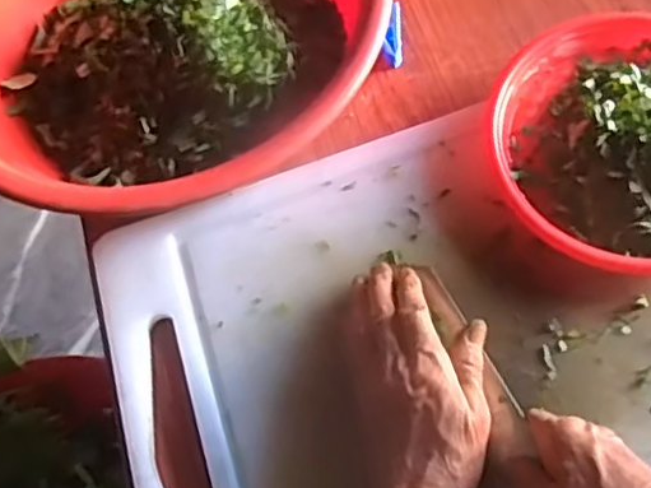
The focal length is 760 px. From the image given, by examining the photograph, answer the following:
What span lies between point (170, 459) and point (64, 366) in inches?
7.70

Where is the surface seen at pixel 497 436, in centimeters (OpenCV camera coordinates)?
(10.3, 11.3, 45.4)

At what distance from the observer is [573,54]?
0.568 metres

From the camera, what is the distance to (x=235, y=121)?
0.537 metres

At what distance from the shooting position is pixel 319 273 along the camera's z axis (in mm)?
534

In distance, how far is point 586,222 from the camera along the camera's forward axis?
50.7cm

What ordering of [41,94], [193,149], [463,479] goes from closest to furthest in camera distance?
[463,479], [193,149], [41,94]

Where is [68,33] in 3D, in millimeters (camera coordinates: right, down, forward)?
(-198, -165, 601)

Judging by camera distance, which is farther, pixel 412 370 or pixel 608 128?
pixel 608 128

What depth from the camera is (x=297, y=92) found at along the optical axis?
534 mm

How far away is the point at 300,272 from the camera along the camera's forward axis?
53.7 cm

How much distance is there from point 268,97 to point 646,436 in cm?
33.1

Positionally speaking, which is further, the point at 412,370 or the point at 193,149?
the point at 193,149

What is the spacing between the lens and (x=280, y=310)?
52.8 cm

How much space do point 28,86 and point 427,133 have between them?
1.001 feet

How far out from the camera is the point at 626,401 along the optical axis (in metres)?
0.473

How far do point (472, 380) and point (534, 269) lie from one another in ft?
0.346

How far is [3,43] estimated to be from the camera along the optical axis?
605 mm

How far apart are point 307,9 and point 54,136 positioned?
214 mm

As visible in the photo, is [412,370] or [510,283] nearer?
[412,370]

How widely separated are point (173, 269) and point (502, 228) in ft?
0.765

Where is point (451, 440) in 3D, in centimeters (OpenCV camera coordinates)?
(7.1, 10.7, 42.5)

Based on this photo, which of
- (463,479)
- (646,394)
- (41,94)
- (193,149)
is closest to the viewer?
(463,479)
